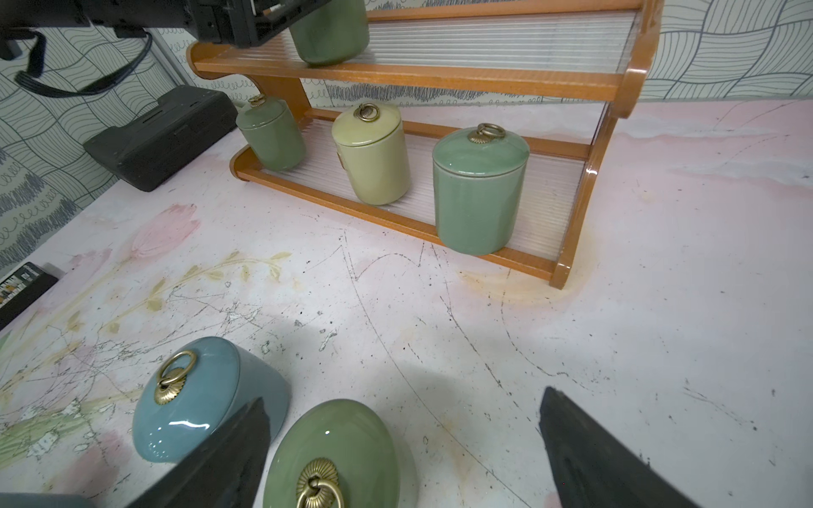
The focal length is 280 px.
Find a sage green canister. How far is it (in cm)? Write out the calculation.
Position in the image: (331, 34)
Edges: (294, 45), (367, 19)
Apparent size = √((367 - 294)² + (45 - 19)²) = 77 px
Physical size ≈ 7.2 cm
Distance from the camera = focal length · physical size / apparent size = 280 · 7.2 / 77 = 26.2 cm
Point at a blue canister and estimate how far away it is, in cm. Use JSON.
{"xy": [213, 376], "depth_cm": 19.2}
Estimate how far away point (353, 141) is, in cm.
29.7
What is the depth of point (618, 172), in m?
0.337
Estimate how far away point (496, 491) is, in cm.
19.5
